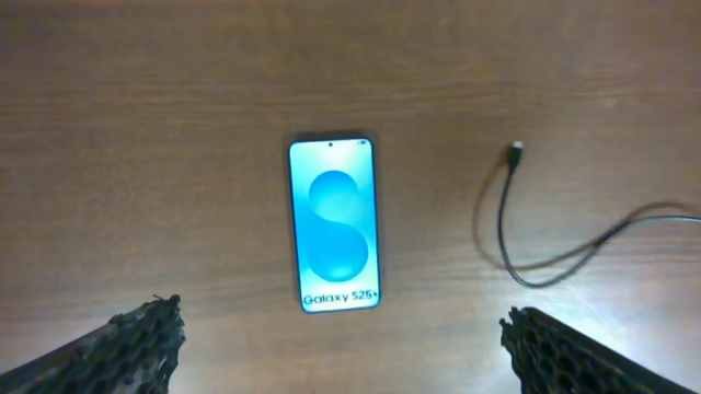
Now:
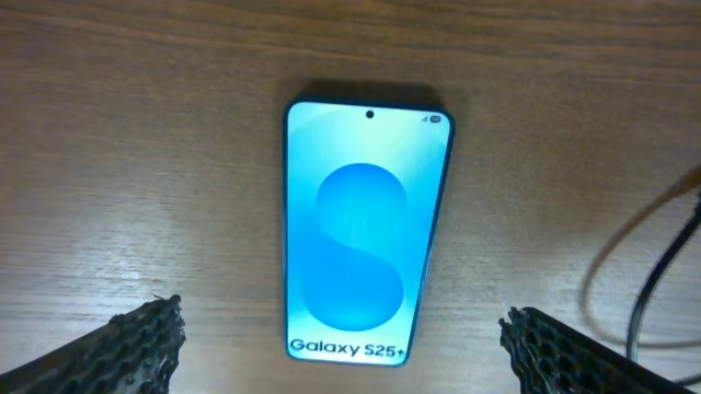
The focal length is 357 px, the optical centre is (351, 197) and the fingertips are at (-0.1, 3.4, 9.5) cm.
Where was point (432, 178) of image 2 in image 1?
[368, 174]
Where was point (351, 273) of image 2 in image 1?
[335, 239]
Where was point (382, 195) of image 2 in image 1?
[344, 187]
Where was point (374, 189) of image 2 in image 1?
[339, 184]
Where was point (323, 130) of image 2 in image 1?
[308, 155]
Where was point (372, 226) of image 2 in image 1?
[342, 206]
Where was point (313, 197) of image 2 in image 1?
[307, 193]
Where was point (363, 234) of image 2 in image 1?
[338, 212]
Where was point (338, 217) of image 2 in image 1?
[323, 203]
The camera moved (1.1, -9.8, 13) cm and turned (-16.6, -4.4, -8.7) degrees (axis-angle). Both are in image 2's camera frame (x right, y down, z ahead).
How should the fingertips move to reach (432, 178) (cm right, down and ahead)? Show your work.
Same point in image 1: (368, 174)
Lens distortion: small
With the camera's turn undone = (368, 174) rotated by (16.6, 4.4, 8.7) degrees = (409, 70)
Disparity in y = 70 - 178 = -108 px
Pixels from centre = 70 - 197 = -127 px
Depth = (focal length * move down - pixels from centre * move ahead) / disparity = (357 * (-9.8) - (-127) * 13) / (-108) = (-3498.6 - (-1651)) / (-108) = -1847.6 / (-108) = 17.1 cm
Right of the camera = (x - centre x) * depth / focal length = (432 - 351) * 17.1 / 357 = 3.9 cm
Down from the camera = (y - centre y) * depth / focal length = (178 - 197) * 17.1 / 357 = -0.9 cm
From the fingertips = (right, down, depth) - fingertips = (3.9, -0.9, 17.1) - (-0.1, 3.4, 9.5) = (4.0, -4.3, 7.6) cm
Is that point where the fingertips would close? no
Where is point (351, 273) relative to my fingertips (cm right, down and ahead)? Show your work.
Same point in image 1: (335, 239)
Lens distortion: small
With the camera's turn undone = (335, 239) rotated by (16.6, 4.4, 8.7) degrees = (364, 134)
Disparity in y = 134 - 273 = -139 px
Pixels from centre = 134 - 197 = -63 px
Depth = (focal length * move down - pixels from centre * move ahead) / disparity = (357 * (-9.8) - (-63) * 13) / (-139) = (-3498.6 - (-819)) / (-139) = -2679.6 / (-139) = 19.3 cm
Right of the camera = (x - centre x) * depth / focal length = (351 - 351) * 19.3 / 357 = 0.0 cm
Down from the camera = (y - centre y) * depth / focal length = (273 - 197) * 19.3 / 357 = 4.1 cm
From the fingertips = (right, down, depth) - fingertips = (0.0, 4.1, 19.3) - (-0.1, 3.4, 9.5) = (0.1, 0.7, 9.8) cm
Is that point where the fingertips would close? no
